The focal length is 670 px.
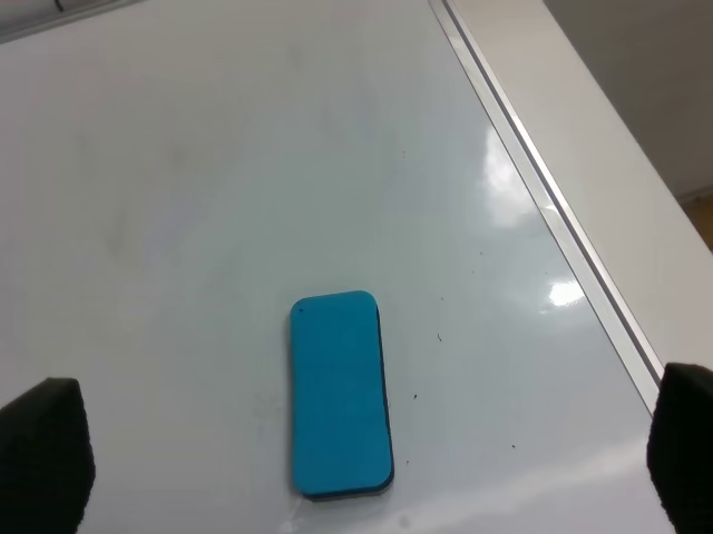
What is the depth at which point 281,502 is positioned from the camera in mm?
349

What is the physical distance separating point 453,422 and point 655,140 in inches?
31.65

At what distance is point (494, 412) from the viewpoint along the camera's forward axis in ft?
1.177

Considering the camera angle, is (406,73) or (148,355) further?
(406,73)

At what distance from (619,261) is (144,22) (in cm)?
50.0

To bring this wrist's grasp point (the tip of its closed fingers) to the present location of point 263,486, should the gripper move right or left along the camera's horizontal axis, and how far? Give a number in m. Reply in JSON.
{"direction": "left", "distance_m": 0.052}

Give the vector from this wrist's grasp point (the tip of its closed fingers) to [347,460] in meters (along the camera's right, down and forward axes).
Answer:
(-0.008, 0.068, 0.230)

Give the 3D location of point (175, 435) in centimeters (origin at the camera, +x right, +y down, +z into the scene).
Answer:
(-10.1, 9.3, 38.2)

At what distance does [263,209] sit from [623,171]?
244 millimetres

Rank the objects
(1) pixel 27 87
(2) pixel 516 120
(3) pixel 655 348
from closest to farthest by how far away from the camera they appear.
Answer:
(3) pixel 655 348, (2) pixel 516 120, (1) pixel 27 87

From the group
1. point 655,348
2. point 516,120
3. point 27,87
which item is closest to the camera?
point 655,348

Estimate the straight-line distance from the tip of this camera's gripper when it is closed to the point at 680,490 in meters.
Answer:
0.051

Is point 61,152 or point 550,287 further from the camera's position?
point 61,152

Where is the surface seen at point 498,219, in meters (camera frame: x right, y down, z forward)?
(0.094, -0.034, 0.436)

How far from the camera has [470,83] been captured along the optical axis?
520 millimetres

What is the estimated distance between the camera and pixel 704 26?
2.716ft

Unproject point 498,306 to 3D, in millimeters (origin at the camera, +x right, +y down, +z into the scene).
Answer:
(86, 21, 397)

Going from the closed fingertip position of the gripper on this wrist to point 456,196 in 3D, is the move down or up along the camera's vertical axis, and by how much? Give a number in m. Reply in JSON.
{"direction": "up", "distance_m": 0.082}

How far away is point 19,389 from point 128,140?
224 millimetres

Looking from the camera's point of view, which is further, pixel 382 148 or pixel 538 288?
pixel 382 148

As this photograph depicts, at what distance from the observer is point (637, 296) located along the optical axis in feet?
1.266

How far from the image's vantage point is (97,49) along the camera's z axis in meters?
0.640

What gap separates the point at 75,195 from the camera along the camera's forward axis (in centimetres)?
52.2

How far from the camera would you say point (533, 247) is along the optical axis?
0.418 m

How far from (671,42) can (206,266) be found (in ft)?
2.251

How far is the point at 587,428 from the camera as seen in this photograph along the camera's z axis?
345 mm

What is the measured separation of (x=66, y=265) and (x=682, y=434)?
0.449 meters
